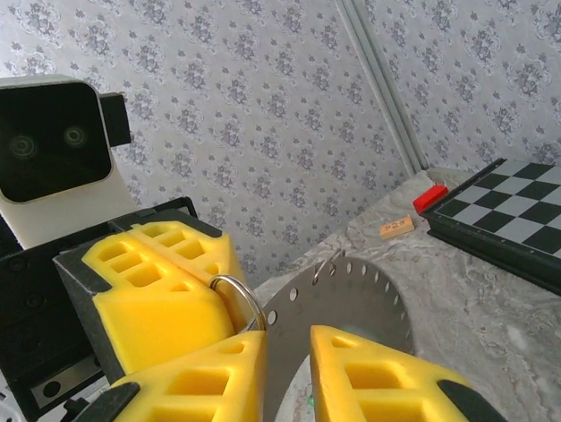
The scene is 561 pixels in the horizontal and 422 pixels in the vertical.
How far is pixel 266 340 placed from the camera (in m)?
0.092

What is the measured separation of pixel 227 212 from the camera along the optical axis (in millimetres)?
748

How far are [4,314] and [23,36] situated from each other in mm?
654

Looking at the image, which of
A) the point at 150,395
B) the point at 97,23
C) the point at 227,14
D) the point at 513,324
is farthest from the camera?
the point at 227,14

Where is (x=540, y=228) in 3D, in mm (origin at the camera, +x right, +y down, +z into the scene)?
(320, 22, 422)

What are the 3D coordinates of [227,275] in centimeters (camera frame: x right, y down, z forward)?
(-1.6, 1.9, 10.6)

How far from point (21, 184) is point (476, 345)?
0.435m

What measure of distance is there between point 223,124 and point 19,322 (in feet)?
2.038

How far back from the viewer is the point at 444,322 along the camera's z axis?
43.0 cm

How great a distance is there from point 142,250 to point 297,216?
68.3 cm

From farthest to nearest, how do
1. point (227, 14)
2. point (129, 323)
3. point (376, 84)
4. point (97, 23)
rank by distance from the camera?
point (376, 84) > point (227, 14) > point (97, 23) > point (129, 323)

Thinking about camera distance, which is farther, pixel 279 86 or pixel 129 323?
pixel 279 86

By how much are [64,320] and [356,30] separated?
77.9cm

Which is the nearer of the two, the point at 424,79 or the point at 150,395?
the point at 150,395

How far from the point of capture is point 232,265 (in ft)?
0.382

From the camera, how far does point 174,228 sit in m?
0.142

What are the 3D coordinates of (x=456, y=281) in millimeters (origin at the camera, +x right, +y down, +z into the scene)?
(242, 97, 475)

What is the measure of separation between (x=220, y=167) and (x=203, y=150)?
0.154ft

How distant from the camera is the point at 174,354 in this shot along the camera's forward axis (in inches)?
4.00

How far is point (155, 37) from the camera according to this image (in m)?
0.643

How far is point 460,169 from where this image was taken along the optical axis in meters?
0.749

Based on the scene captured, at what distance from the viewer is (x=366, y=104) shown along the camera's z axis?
79.8 cm

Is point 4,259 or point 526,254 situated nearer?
point 4,259
